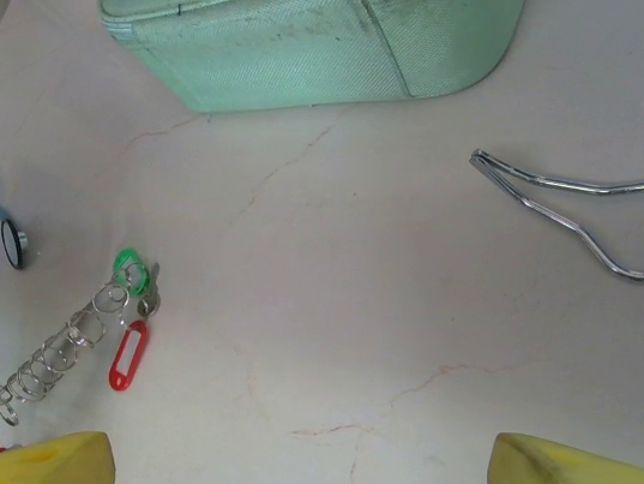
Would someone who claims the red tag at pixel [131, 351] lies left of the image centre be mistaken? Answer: no
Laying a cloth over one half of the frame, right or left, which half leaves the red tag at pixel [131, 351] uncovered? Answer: right
